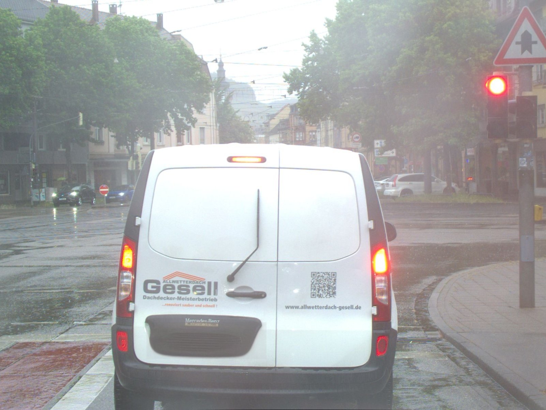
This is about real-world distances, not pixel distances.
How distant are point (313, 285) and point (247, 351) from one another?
0.54 metres

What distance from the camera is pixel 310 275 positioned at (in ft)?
22.4

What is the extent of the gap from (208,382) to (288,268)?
802 millimetres

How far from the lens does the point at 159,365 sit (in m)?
6.87

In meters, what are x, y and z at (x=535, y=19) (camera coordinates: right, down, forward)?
(3.30, -2.31, 14.62)

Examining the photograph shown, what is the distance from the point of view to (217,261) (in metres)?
6.87

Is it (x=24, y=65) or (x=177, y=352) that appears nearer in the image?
(x=177, y=352)

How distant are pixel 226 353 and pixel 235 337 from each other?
108 mm

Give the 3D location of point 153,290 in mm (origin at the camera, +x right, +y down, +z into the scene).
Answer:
(-701, 499, 6897)

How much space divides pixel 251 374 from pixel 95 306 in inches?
39.4

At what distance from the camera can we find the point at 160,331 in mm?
6890

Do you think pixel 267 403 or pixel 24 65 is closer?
pixel 267 403

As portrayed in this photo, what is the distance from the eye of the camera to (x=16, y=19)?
258 ft

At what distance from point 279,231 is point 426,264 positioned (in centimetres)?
88

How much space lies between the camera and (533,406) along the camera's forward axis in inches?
323

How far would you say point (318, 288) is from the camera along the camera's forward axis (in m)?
6.84

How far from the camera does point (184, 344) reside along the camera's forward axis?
690 cm

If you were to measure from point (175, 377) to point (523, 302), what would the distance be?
9021mm

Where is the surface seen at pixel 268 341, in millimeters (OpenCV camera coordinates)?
(-28, 788, 6802)

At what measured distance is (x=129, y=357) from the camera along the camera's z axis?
6781 mm

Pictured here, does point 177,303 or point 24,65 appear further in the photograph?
point 24,65
